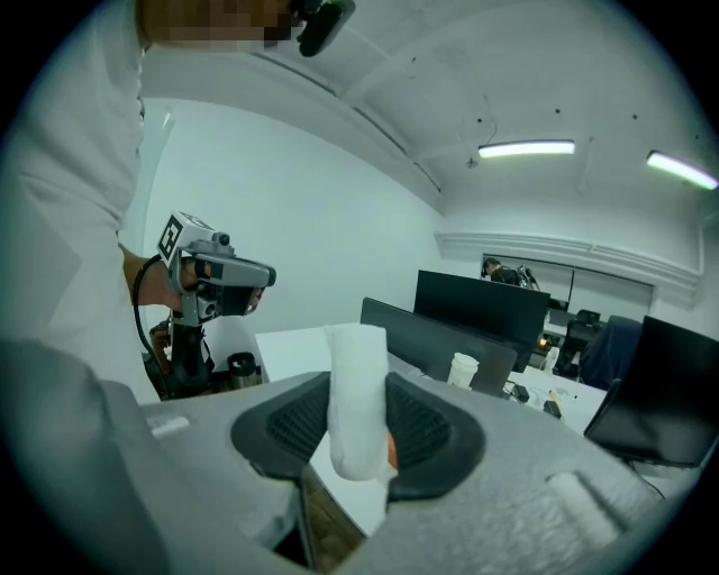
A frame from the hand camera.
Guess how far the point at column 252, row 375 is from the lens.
Roughly 125.7 cm.
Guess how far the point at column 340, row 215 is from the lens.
Roughly 184.9 cm.
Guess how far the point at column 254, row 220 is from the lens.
Roughly 129.5 cm.
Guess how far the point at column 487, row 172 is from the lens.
Roughly 244.8 cm.
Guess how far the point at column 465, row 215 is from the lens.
Roughly 309.5 cm.
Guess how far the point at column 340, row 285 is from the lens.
Roughly 198.5 cm.
